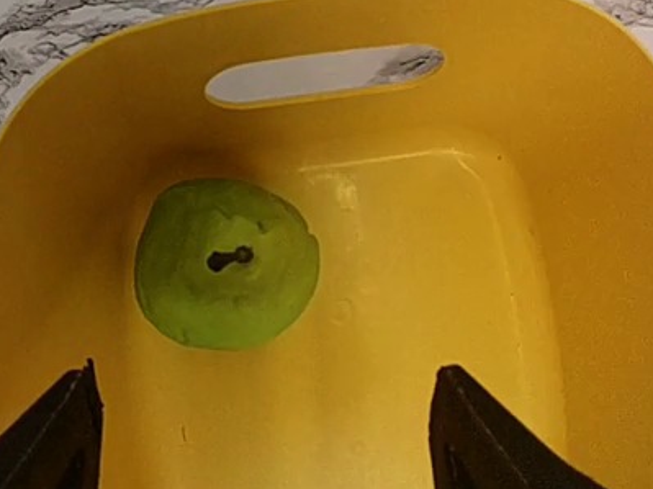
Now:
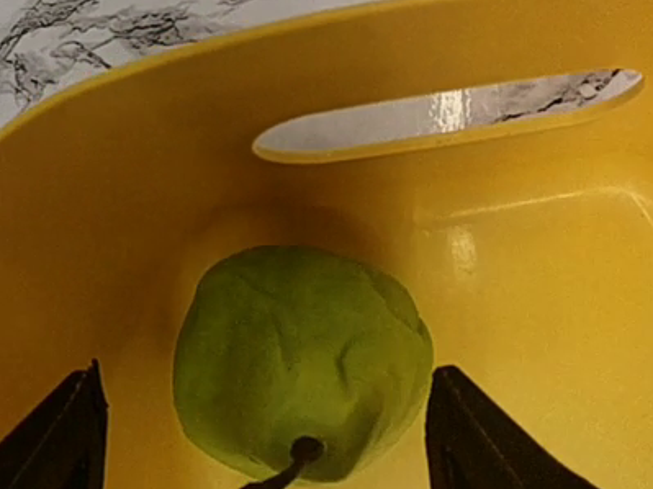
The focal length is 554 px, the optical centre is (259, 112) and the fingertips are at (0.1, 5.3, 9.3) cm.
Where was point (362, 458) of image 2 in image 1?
[276, 285]
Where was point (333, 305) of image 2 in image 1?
[250, 201]
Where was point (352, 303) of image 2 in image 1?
[263, 201]
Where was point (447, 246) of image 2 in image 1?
[326, 190]
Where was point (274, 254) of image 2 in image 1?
[205, 180]
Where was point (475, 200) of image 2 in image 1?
[345, 155]
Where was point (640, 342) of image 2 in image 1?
[477, 266]
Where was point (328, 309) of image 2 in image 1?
[247, 203]
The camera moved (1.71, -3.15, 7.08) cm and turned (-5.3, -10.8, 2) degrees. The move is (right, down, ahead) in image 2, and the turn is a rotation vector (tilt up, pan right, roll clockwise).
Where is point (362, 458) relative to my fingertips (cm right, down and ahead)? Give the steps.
In image 1: (276, 285)
Lens distortion: too large to triangulate
Depth ~ 11.2 cm
Right of the camera ~ 2.4 cm
Down from the camera ~ 8.2 cm
Offset = (right, down, depth) - fingertips = (2.4, 8.2, 11.2) - (0.1, 5.3, 9.3) = (2.3, 2.9, 1.9) cm
Between the fingers? no
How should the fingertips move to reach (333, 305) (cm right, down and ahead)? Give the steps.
In image 1: (250, 201)
Lens distortion: small
With the camera's turn undone = (250, 201) rotated by (5.3, 10.8, -2) degrees = (357, 148)
Parallax in y = 148 - 305 = -157 px
Pixels from centre = 148 - 112 = 36 px
Depth = (focal length * move down - pixels from centre * move ahead) / parallax = (554 * (-3.15) - 36 * 7.08) / (-157) = (-1745.1 - 254.88) / (-157) = -1999.98 / (-157) = 12.7 cm
Right of the camera ~ 1.8 cm
Down from the camera ~ 4.6 cm
Offset = (right, down, depth) - fingertips = (1.8, 4.6, 12.7) - (0.1, 5.3, 9.3) = (1.7, -0.7, 3.4) cm
Between the fingers? no
